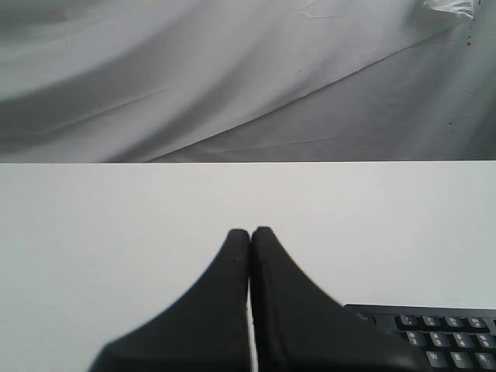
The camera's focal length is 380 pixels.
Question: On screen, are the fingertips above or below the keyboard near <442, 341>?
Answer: The fingertips appear above the keyboard near <442, 341> in the picture.

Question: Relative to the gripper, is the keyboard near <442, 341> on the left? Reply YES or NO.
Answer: NO

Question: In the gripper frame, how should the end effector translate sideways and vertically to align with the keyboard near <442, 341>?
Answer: Move 15.0cm to the right and 15.7cm down.

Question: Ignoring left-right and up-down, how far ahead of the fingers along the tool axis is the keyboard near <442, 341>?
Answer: The keyboard near <442, 341> is 13.1cm ahead.

